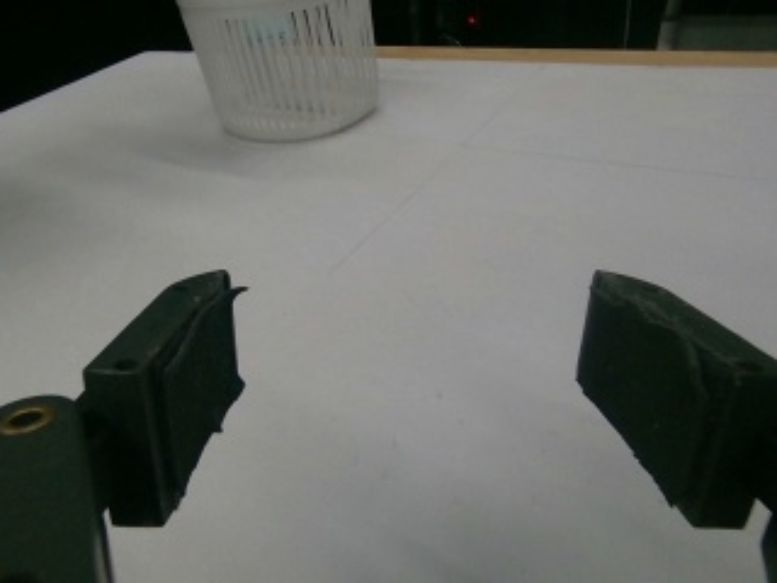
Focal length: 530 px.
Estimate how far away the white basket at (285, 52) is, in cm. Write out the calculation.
True span ≈ 11.6 cm
Edge pixels: (202, 70), (375, 70)
Span in the image = 375 − 202 = 173 px
Distance from the camera = focal length × true span ÷ span in the image = 530 × 11.6 ÷ 173 = 35.5 cm
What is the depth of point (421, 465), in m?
0.158
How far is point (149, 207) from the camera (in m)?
0.317
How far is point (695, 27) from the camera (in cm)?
136.9
